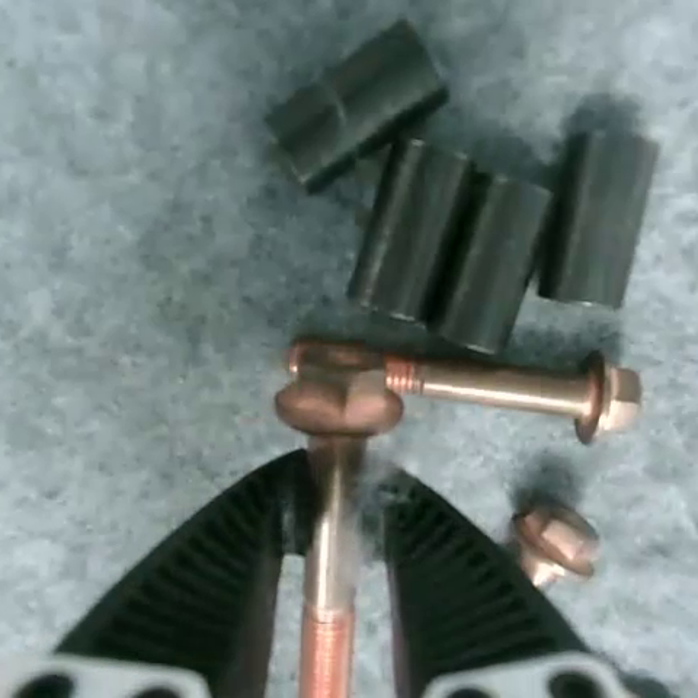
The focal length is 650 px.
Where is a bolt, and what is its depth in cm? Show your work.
Pixel: (557, 544)
Edge pixels: (520, 551), (596, 533)
Span in pixels = √((596 − 520)² + (551 − 533)²) = 78 px
Real span ≈ 1.7 cm
Distance from the camera = focal length × real span / span in pixels = 650 × 1.7 / 78 = 14.2 cm
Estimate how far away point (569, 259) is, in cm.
13.3
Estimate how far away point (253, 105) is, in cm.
13.6
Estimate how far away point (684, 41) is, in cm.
13.7
